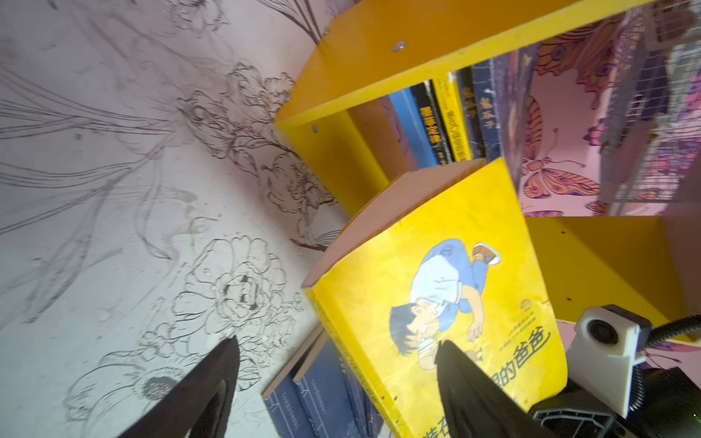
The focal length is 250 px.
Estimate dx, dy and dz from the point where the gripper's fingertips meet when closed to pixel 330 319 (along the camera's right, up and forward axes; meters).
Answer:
(-0.002, 0.002, 0.027)

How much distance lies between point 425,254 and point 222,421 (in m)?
0.112

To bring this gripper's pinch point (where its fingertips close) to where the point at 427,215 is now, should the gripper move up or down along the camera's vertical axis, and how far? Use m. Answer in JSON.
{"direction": "up", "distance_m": 0.050}

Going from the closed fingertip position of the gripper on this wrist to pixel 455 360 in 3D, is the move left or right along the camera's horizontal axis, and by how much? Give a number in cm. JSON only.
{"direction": "right", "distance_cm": 4.2}

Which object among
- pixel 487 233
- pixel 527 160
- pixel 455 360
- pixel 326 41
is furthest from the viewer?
pixel 527 160

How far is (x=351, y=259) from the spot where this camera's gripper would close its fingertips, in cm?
4.1

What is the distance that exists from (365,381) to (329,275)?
6.4 cm

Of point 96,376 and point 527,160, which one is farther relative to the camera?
point 527,160

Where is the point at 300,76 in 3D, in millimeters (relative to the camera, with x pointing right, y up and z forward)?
(-43, 154, 295)

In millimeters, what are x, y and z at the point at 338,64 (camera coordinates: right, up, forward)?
(2, 141, 248)

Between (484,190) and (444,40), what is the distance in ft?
0.322

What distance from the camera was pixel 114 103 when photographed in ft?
0.539

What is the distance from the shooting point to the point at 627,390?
209 millimetres

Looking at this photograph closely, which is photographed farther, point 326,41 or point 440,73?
point 326,41

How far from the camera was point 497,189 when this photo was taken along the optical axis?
0.146m

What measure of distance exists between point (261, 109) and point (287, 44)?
0.090 meters

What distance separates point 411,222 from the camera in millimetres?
130

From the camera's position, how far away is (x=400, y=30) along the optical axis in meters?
0.208

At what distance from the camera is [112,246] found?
16.2 cm

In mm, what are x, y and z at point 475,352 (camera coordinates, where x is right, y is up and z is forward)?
(88, -82, 155)

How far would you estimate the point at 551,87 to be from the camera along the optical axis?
45.7cm

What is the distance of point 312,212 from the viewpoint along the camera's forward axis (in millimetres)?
311

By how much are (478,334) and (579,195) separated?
0.748 m

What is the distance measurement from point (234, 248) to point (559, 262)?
0.581m

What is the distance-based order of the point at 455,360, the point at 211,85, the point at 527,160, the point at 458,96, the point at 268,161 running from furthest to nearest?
1. the point at 527,160
2. the point at 268,161
3. the point at 211,85
4. the point at 458,96
5. the point at 455,360

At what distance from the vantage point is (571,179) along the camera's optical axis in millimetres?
615

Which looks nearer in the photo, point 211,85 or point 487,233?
point 487,233
